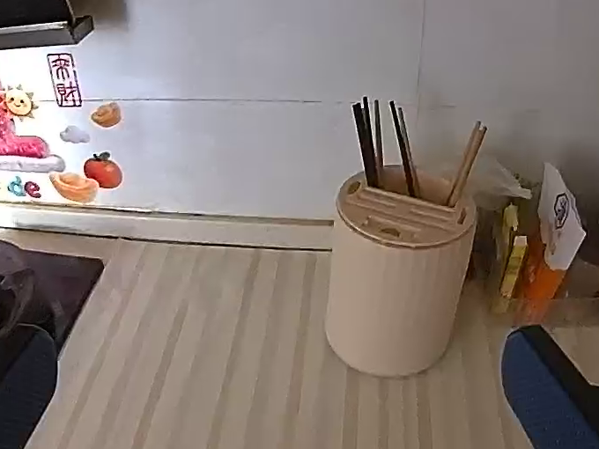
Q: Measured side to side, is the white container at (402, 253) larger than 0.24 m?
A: No.
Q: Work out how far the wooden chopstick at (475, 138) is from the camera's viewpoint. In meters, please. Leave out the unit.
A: 0.491
